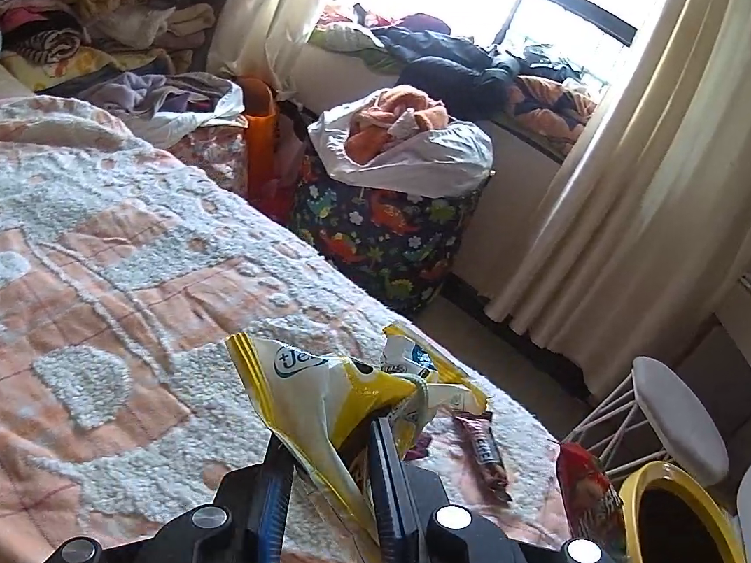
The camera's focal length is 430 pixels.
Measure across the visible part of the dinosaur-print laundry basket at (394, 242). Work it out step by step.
Real size ~ 49.3 cm
Opposite edges: (300, 177), (458, 248)
Apparent size = sqrt((458 - 300)**2 + (248 - 177)**2) = 173 px
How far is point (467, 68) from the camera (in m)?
1.161
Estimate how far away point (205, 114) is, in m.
1.094
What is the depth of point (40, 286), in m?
0.238
